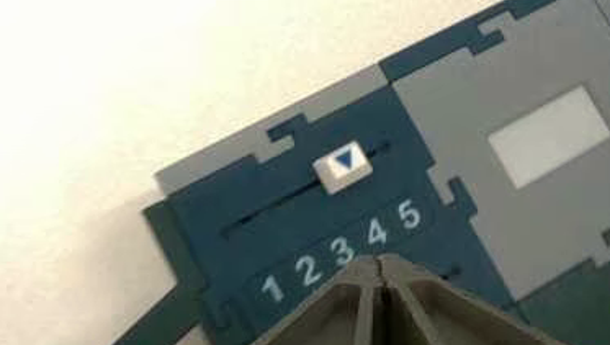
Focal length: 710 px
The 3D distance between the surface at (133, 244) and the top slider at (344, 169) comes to 13.7 centimetres.
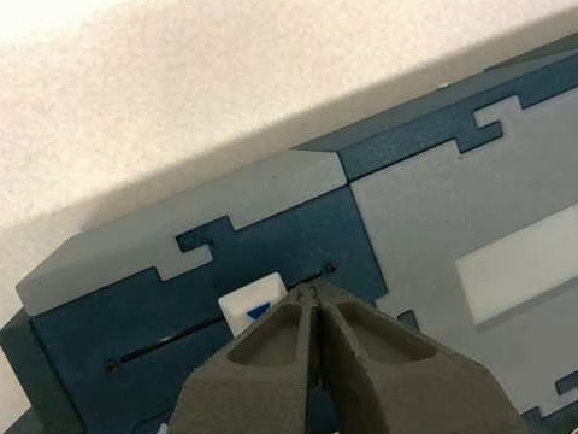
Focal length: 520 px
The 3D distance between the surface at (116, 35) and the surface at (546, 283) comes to 19.2 centimetres.
